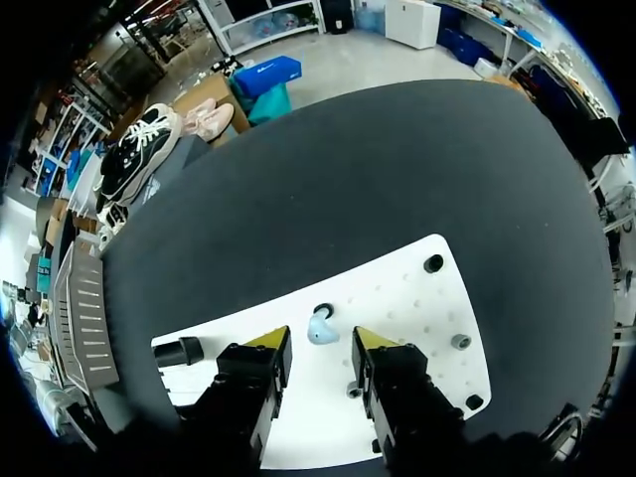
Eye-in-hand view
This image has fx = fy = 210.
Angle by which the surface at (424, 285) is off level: 1 degree
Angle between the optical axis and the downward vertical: 19 degrees
